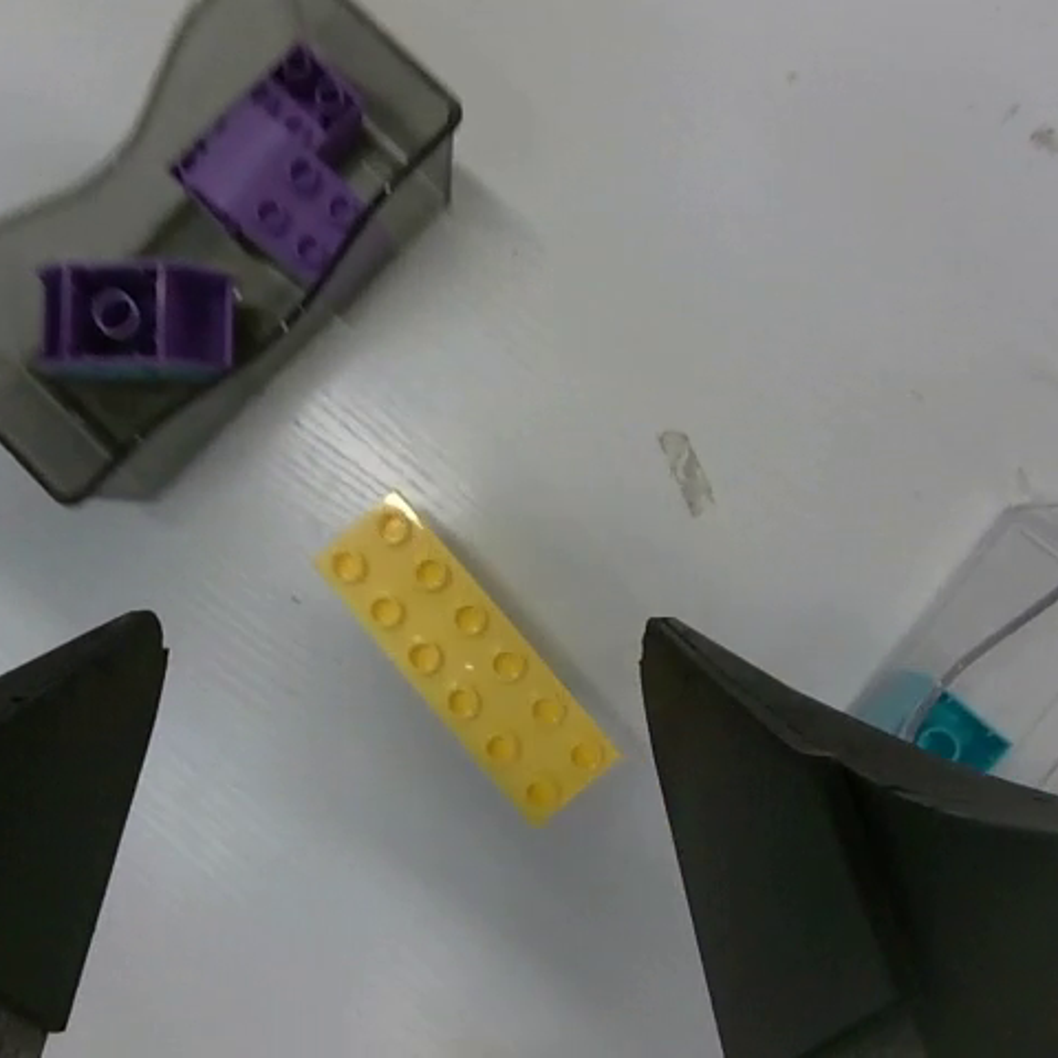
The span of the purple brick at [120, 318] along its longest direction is 58 mm.
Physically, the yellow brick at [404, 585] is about 94 mm in length.
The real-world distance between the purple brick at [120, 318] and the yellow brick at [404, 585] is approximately 125 mm.
